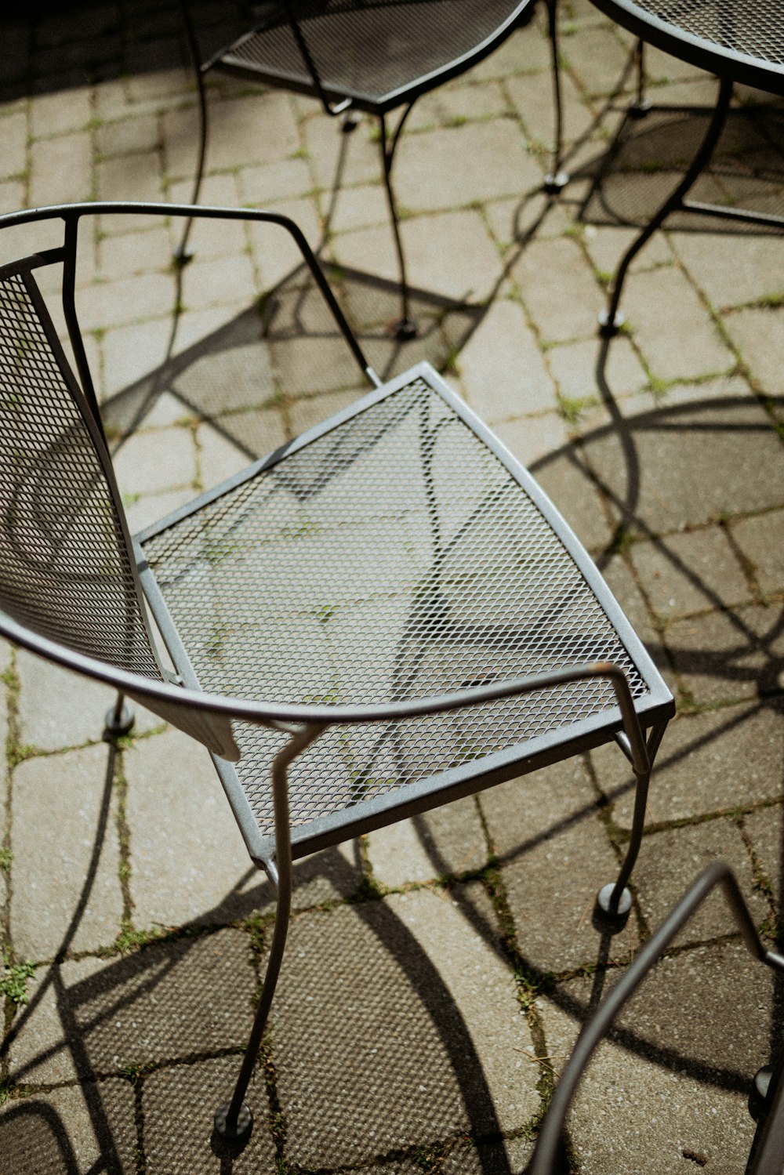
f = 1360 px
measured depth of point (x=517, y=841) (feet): 4.7
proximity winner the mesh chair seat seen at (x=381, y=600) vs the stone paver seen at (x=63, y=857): mesh chair seat
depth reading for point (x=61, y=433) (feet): 3.8
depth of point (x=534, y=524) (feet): 4.0
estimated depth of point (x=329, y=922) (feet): 4.6
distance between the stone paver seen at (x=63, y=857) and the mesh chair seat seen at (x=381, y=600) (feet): 1.7
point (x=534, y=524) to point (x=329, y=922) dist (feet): 1.6
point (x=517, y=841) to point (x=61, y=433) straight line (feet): 2.1
